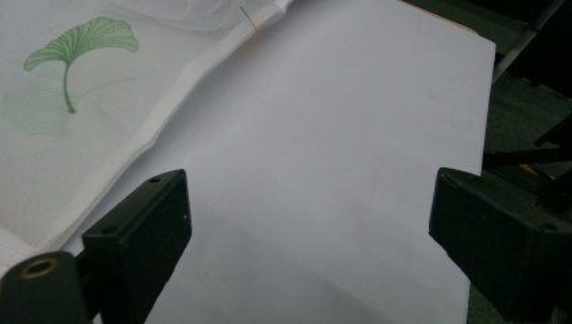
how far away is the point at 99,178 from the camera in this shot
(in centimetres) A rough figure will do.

13

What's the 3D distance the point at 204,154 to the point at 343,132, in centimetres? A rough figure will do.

9

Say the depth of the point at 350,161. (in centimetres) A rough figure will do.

18

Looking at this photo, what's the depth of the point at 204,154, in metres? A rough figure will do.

0.16

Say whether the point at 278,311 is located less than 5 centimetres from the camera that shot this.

No

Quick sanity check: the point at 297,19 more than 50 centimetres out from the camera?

No

